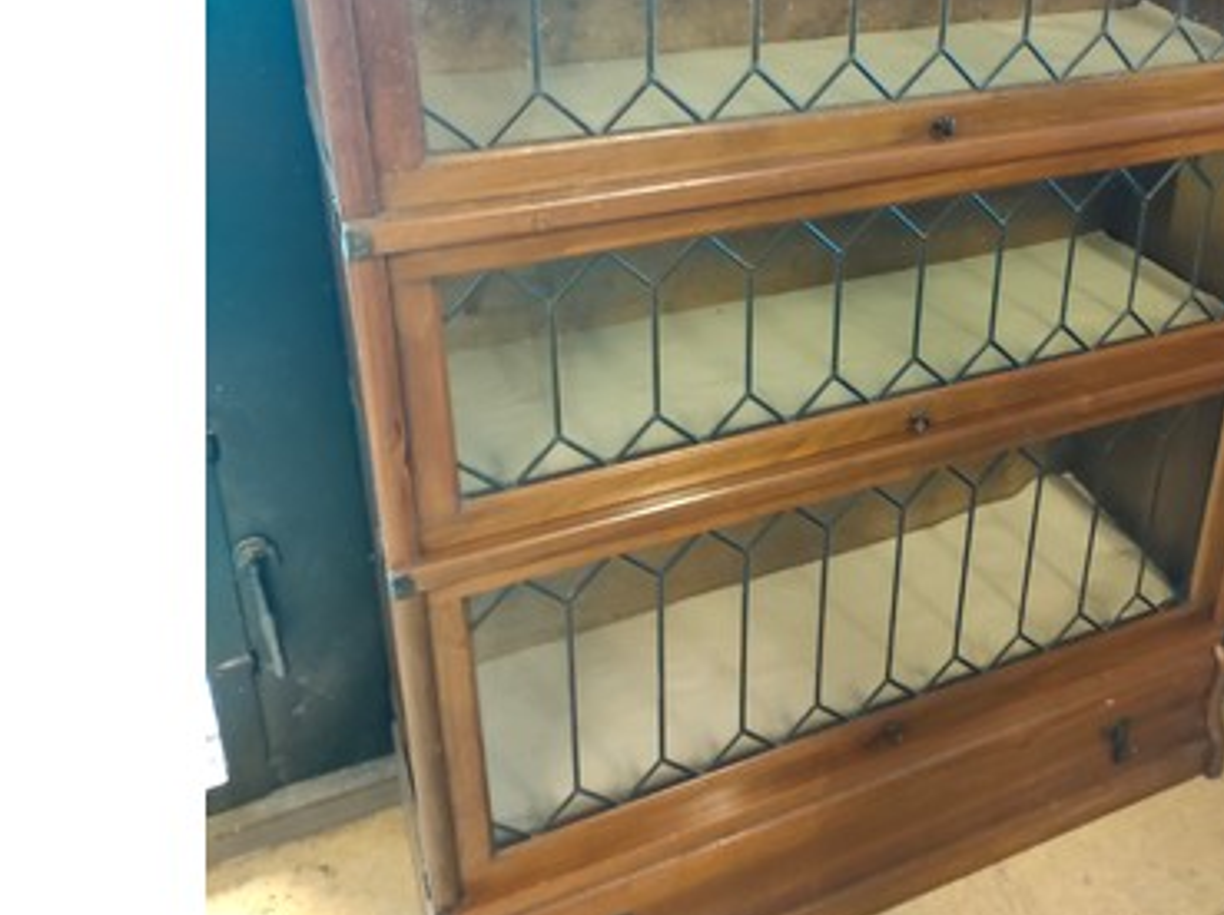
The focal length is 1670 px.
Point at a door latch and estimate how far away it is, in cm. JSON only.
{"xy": [260, 601], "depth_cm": 159.7}
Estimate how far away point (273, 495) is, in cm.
158.0
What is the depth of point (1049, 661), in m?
1.68
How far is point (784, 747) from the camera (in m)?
1.55
